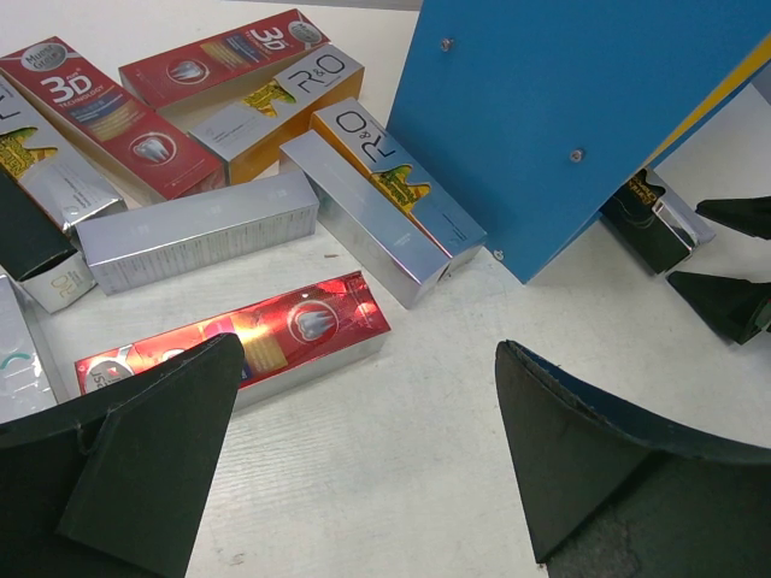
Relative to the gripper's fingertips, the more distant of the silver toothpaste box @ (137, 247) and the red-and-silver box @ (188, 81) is the red-and-silver box.
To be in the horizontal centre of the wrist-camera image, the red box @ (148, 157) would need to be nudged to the right.
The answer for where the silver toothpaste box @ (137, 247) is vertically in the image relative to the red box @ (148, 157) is down.
